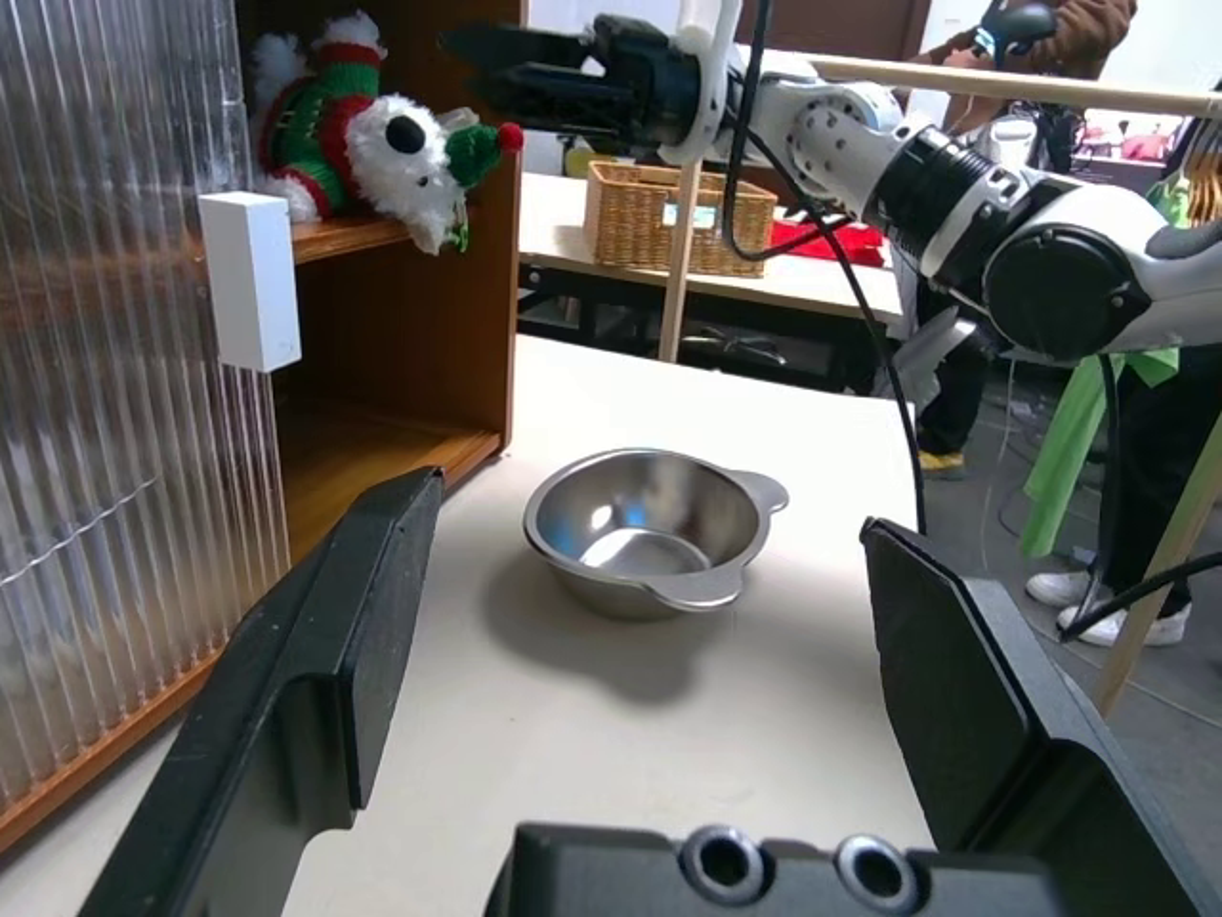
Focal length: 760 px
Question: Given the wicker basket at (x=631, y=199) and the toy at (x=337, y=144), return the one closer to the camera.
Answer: the toy

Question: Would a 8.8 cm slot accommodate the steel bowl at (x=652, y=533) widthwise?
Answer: no

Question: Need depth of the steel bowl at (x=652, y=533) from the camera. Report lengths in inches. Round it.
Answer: 17 in

